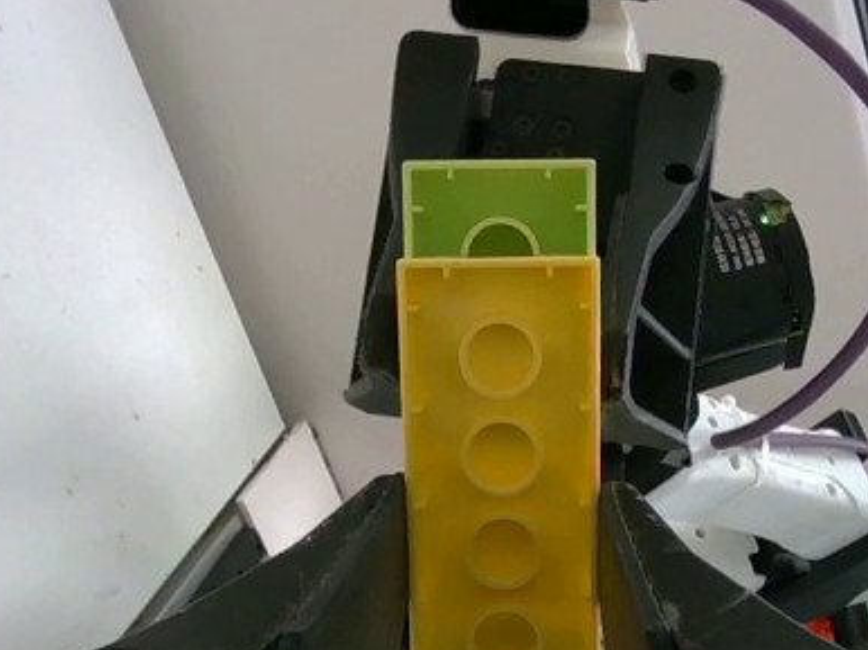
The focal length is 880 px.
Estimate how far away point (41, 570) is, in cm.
38.2
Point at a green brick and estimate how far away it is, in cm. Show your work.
Location: (468, 208)
Endpoints: (408, 209), (594, 209)
Size in pixels = 594 - 408 = 186 px
Actual size ≈ 3.0 cm
Depth = focal length × actual size / size in pixels = 880 × 3.0 / 186 = 14.2 cm
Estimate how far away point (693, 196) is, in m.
0.23
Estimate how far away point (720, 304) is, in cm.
30.4
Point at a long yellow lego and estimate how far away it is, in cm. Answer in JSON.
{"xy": [498, 331], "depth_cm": 13.6}
